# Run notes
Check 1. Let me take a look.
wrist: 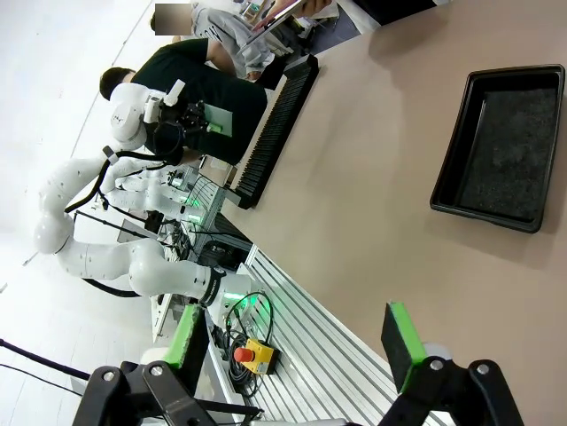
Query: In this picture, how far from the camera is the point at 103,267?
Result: about 83.3 centimeters
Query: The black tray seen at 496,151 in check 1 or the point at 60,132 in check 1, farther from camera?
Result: the point at 60,132 in check 1
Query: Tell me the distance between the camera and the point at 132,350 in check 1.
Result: about 338.8 centimeters
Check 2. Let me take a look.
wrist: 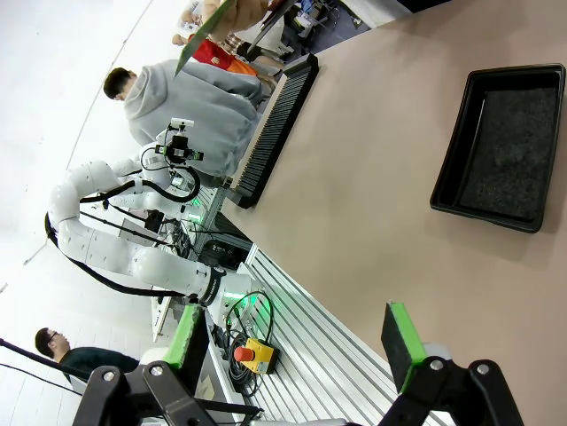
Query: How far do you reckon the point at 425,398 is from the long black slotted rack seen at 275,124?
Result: about 89.8 centimeters
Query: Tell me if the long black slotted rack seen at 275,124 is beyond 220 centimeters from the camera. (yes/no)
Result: no
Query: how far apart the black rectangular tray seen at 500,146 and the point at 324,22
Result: about 422.2 centimeters
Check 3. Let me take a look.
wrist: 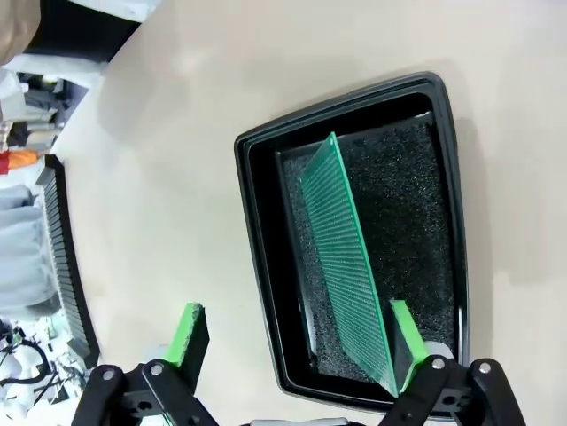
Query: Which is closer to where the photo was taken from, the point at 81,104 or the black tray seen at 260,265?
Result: the black tray seen at 260,265
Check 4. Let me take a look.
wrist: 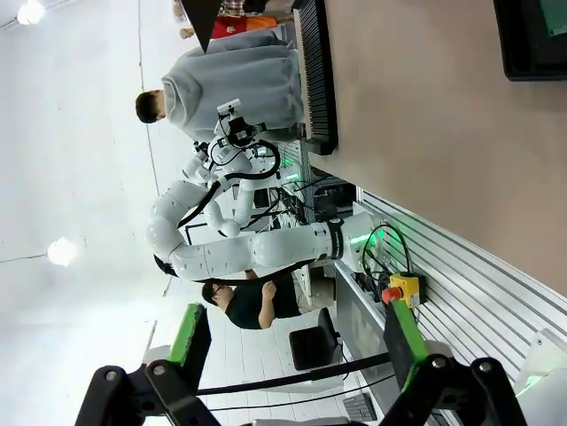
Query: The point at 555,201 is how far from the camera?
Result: about 21.1 centimeters
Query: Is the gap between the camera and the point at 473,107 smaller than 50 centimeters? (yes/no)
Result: yes
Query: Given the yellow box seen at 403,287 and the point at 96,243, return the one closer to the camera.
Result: the yellow box seen at 403,287
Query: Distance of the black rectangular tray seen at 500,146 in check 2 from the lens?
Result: about 28.7 centimeters
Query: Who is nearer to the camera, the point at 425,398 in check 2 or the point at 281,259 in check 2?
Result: the point at 425,398 in check 2
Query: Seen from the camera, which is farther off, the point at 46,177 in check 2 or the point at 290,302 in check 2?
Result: the point at 46,177 in check 2
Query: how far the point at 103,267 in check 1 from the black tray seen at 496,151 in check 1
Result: about 96.6 centimeters
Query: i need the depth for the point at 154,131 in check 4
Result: about 464.8 centimeters
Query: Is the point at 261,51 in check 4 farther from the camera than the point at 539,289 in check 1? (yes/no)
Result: yes
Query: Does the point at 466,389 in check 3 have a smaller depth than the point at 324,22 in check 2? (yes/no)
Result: yes
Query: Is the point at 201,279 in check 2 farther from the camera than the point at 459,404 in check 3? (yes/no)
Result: yes
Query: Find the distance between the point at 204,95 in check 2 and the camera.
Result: about 148.9 centimeters
